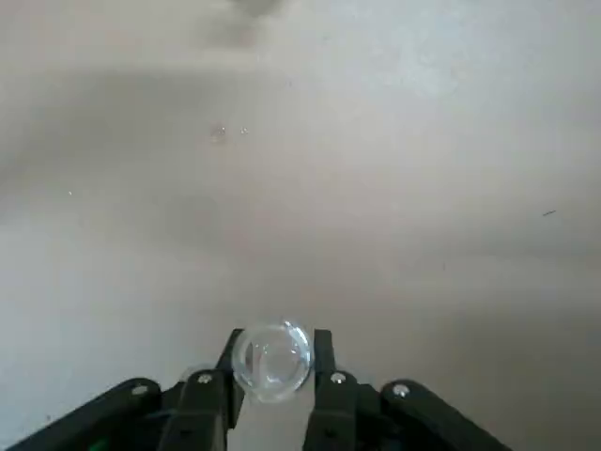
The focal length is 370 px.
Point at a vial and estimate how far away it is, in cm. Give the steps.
Location: (272, 356)
Endpoints: (266, 324), (278, 401)
Size in the image = √((278 - 266)² + (401 - 324)²) = 78 px
Physical size ≈ 2.8 cm
Distance = focal length · physical size / size in the image = 370 · 2.8 / 78 = 13.3 cm
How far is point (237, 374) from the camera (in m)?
0.12
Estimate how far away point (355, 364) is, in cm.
29.1
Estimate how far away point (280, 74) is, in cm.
33.5
